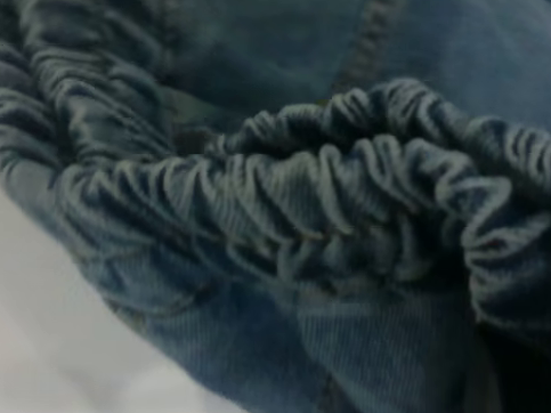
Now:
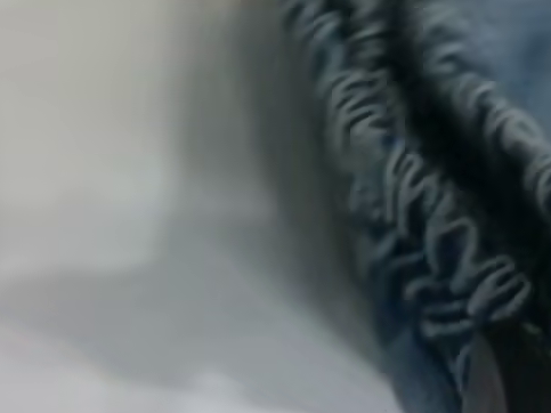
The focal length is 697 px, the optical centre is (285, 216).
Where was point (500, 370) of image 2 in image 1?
on the gripper
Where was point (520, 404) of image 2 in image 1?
on the gripper
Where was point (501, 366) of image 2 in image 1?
on the gripper
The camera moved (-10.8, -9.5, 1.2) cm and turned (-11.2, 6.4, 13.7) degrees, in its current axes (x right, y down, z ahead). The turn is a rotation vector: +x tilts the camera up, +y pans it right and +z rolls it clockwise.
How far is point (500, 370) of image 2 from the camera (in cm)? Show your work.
Same point in image 1: it moves with the camera, so can't triangulate
Depth ≈ 10.9 cm
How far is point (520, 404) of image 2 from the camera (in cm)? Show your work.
Same point in image 1: it moves with the camera, so can't triangulate
Depth ≈ 9.8 cm
